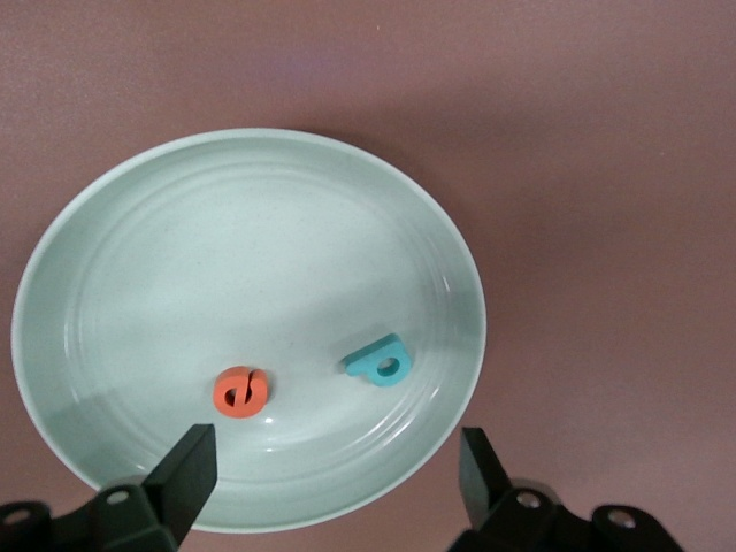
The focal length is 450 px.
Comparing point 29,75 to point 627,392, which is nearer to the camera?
point 29,75

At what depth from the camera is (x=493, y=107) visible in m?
0.200

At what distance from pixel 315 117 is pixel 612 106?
14.1 cm

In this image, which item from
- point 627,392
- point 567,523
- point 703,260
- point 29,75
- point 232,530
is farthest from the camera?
point 627,392

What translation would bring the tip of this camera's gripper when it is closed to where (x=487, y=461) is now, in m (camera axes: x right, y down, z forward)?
(0.043, -0.008, -0.039)

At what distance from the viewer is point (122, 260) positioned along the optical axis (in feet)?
0.607

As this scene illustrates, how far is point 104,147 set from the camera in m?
0.176

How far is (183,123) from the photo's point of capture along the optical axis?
0.586 ft

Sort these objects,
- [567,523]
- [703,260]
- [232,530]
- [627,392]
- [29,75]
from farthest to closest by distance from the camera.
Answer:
[627,392], [703,260], [232,530], [29,75], [567,523]

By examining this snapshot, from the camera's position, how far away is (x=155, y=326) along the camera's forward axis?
0.658 feet

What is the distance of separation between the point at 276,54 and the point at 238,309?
0.111m

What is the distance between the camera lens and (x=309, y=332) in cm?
21.7

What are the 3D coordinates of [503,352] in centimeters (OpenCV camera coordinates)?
(7.4, 4.2, 25.0)

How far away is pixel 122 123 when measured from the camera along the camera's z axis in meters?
0.174

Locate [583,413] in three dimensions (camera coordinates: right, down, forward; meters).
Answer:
(0.134, 0.086, 0.279)

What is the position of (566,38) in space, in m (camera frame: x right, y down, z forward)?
(0.087, -0.106, 0.195)

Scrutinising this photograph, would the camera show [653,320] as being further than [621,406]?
No

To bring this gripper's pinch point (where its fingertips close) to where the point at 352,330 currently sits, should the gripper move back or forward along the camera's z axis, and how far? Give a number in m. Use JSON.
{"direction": "forward", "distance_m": 0.057}

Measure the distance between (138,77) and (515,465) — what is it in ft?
0.958

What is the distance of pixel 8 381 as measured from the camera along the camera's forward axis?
0.203 meters

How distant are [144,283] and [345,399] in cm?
11.4

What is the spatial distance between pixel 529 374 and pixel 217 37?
9.08 inches

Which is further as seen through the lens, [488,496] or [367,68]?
[367,68]

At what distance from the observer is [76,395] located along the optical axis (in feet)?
0.634

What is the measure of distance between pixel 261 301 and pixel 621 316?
20.3cm

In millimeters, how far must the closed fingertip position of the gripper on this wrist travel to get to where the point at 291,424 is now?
79

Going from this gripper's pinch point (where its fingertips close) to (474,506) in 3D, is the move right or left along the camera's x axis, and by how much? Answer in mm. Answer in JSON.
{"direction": "right", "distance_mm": 41}
